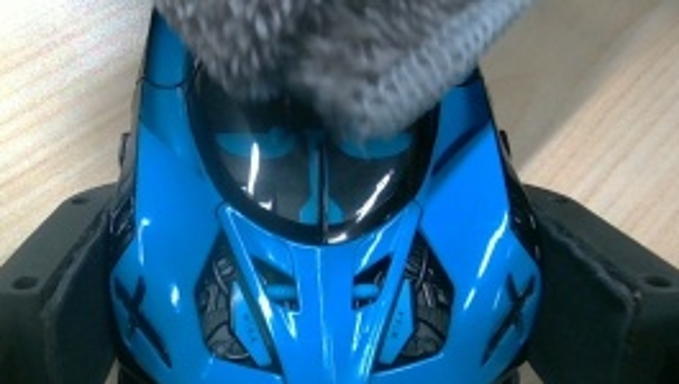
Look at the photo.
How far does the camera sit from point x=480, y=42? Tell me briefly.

It's roughly 81 millimetres from the lens.

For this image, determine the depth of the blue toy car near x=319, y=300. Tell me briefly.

75 millimetres, roughly.

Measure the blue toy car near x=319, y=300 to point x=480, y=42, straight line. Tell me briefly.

Around 42 millimetres, point to point.

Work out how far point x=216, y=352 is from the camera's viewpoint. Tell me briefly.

Estimated at 72 millimetres.

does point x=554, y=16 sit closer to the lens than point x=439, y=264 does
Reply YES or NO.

NO

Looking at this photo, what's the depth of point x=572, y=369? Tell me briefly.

79 millimetres from the camera.

